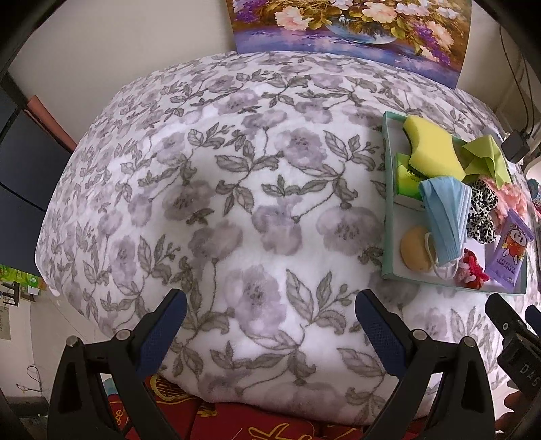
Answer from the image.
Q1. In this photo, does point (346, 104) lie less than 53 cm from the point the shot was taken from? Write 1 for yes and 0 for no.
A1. 1

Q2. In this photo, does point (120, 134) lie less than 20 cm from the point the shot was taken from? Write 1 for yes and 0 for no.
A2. 0

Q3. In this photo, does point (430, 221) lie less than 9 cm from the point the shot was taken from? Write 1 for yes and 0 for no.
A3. 0

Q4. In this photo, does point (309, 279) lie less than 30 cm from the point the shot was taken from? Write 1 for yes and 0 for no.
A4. 1

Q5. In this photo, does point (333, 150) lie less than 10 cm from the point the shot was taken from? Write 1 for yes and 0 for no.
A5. 0

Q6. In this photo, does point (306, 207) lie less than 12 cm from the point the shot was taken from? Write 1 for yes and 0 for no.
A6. 0

